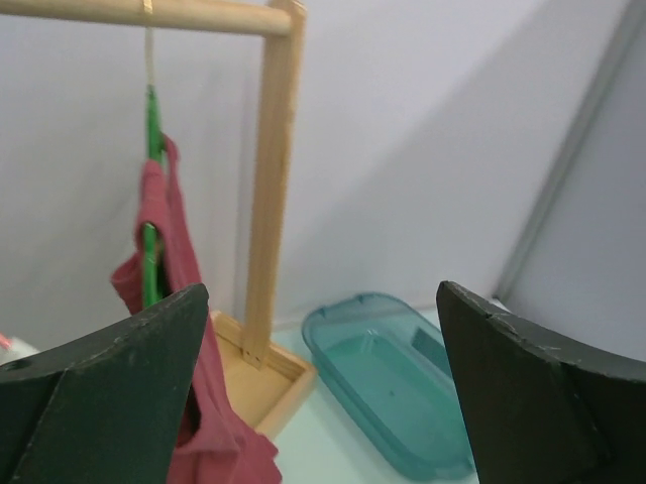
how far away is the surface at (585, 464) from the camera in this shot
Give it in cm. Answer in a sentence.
The surface at (585, 464) appears at a camera distance of 6.9 centimeters.
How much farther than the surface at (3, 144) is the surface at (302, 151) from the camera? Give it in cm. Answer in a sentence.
The difference in camera distance, the surface at (302, 151) minus the surface at (3, 144), is 15.0 centimeters.
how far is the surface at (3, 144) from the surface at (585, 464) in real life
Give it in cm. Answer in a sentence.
Measured point to point, the surface at (585, 464) and the surface at (3, 144) are 65.7 centimeters apart.
